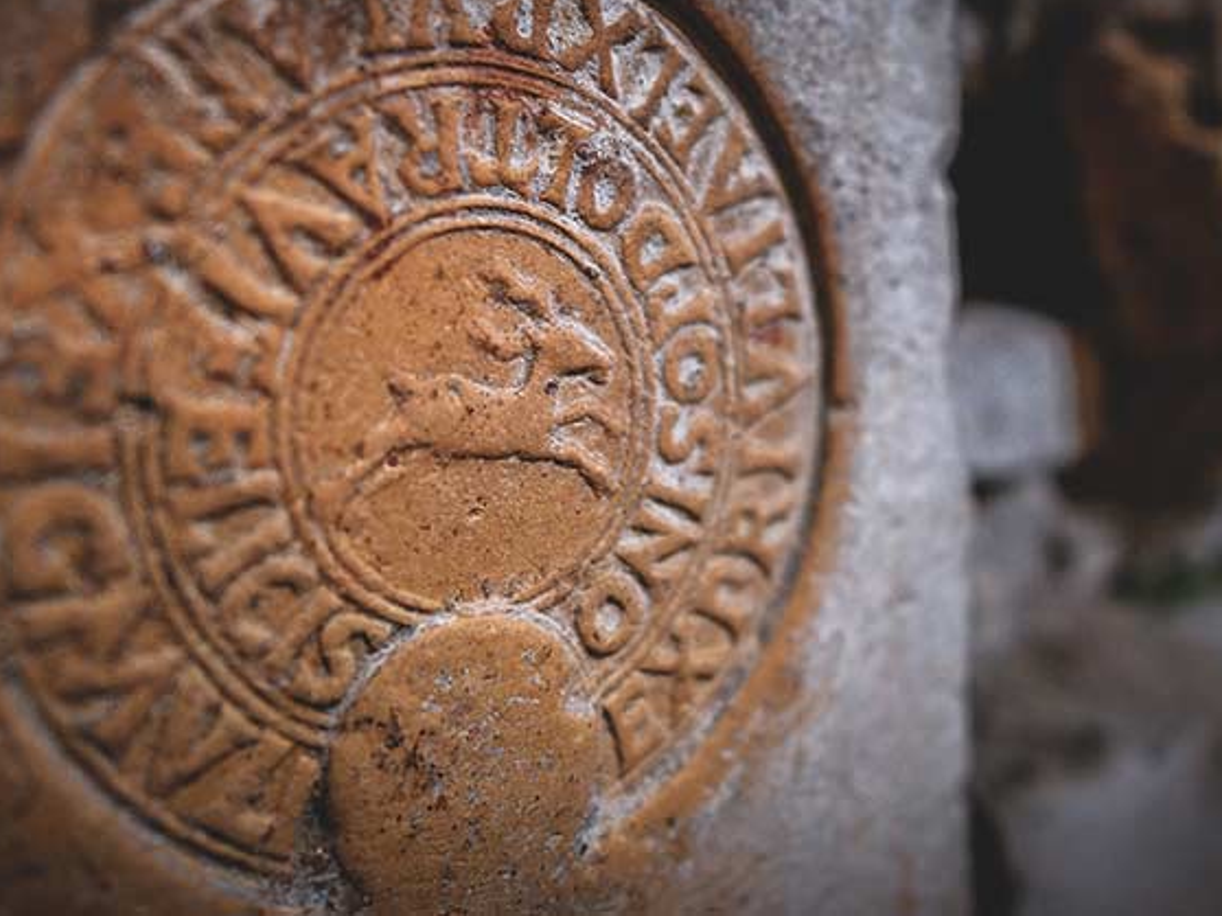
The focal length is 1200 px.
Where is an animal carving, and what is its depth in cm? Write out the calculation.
Location: (504, 408)
Opposite edges: (314, 487), (609, 347)
Span in the image = sqrt((609 - 314)**2 + (487 - 347)**2) = 327 px
True span ~ 10.8 cm
Depth = focal length * true span / span in the image = 1200 * 10.8 / 327 = 39.6 cm
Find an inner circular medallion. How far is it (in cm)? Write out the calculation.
Location: (465, 413)
Opposite edges: (430, 605), (500, 215)
Span in the image = sqrt((500 - 430)**2 + (605 - 215)**2) = 396 px
True span ~ 12.8 cm
Depth = focal length * true span / span in the image = 1200 * 12.8 / 396 = 38.8 cm
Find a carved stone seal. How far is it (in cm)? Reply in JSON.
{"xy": [390, 402], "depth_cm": 37.2}
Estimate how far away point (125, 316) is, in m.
0.33
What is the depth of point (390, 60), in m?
0.36
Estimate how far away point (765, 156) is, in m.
0.45
